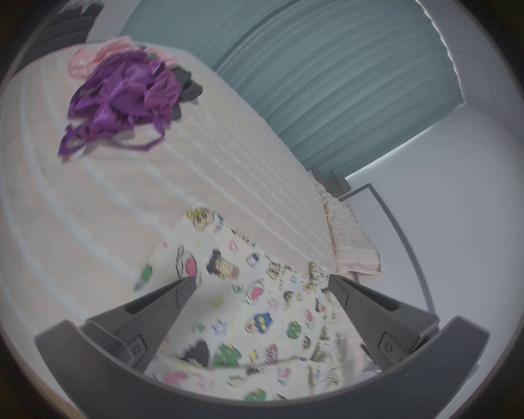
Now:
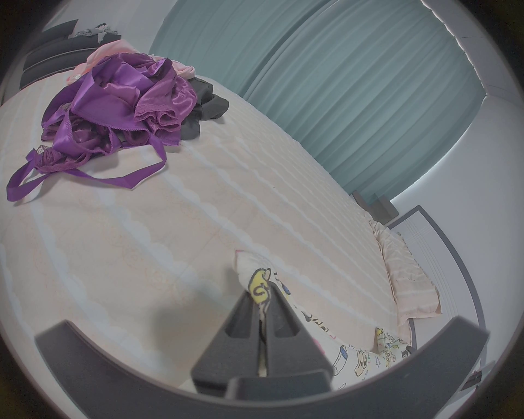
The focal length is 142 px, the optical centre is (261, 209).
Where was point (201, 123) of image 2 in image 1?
[181, 105]
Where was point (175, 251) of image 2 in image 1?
[174, 182]
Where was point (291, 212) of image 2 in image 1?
[241, 171]
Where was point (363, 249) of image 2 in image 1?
[304, 208]
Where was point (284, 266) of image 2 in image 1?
[232, 199]
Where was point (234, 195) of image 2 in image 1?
[204, 157]
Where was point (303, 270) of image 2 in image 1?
[245, 204]
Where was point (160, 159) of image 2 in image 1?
[160, 135]
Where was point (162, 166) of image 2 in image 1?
[161, 138]
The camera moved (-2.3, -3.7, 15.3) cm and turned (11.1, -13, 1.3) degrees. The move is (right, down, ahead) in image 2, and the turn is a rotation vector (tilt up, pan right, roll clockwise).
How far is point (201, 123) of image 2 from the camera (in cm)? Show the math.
Same point in image 1: (181, 105)
Lens distortion: too large to triangulate
Estimated depth: about 28.9 cm
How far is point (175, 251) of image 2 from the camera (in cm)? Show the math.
Same point in image 1: (174, 182)
Lens distortion: too large to triangulate
Estimated depth: about 11.8 cm
